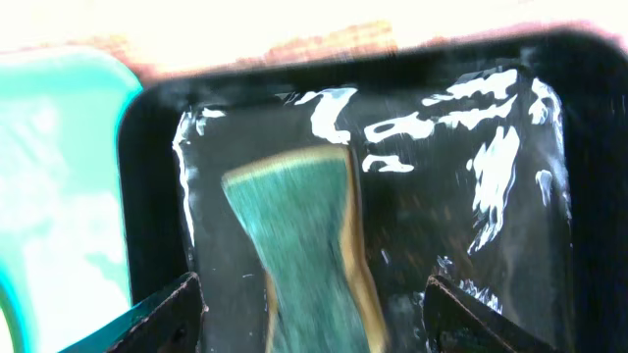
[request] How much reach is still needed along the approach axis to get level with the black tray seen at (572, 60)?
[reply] 0.05 m
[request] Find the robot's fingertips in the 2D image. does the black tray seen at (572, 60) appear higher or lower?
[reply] higher
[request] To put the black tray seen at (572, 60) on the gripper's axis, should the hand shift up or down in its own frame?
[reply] up
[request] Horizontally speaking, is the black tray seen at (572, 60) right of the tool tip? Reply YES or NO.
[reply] YES
